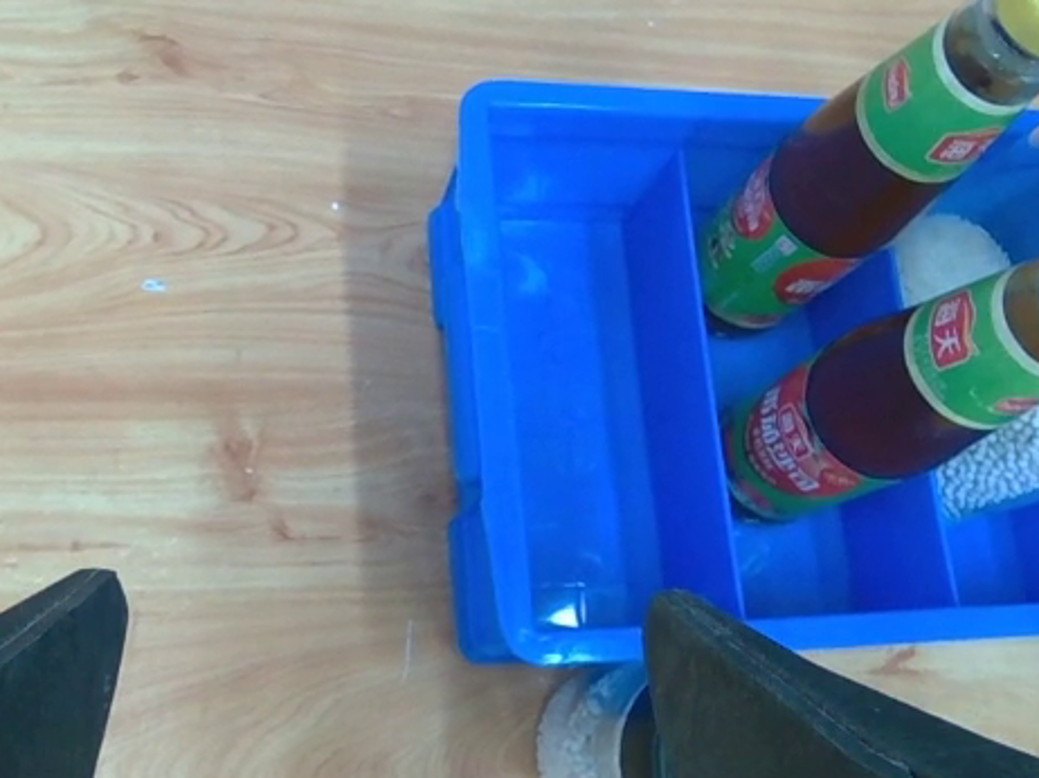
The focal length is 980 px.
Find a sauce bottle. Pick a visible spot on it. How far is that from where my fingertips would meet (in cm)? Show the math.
Where the fingertips would meet: at (378, 601), depth ≈ 14.9 cm
Sauce bottle: at (853, 176), depth ≈ 30.4 cm
Ahead = object depth - fingertip depth = 30.4 - 14.9 = 15.5 cm
Right of the fingertips ≈ 14.9 cm
Down from the fingertips ≈ -11.4 cm
Total distance = sqrt(ahead^2 + right^2 + down^2) = sqrt(15.5^2 + 14.9^2 + (-11.4)^2) = 24.3 cm
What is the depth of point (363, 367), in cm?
39.4
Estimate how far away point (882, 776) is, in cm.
7.8
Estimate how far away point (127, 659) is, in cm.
35.5
